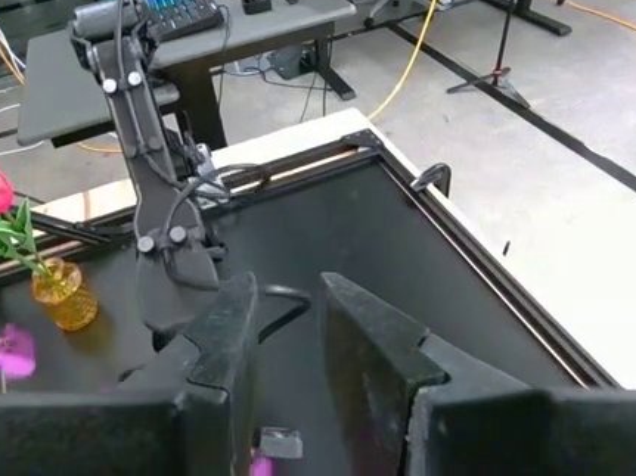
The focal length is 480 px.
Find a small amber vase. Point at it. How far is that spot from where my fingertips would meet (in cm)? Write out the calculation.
Where the fingertips would meet: pixel (297, 292), depth ~ 10.9 cm
Small amber vase: pixel (62, 294), depth ~ 65.5 cm
Ahead = object depth - fingertip depth = 65.5 - 10.9 = 54.6 cm
Right of the fingertips ~ -26.9 cm
Down from the fingertips ~ 9.6 cm
Distance = sqrt(ahead**2 + right**2 + down**2) = sqrt(54.6**2 + (-26.9)**2 + 9.6**2) = 61.6 cm
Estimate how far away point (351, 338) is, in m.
0.081
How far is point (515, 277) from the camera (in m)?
0.619
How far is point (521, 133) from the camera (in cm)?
221.8
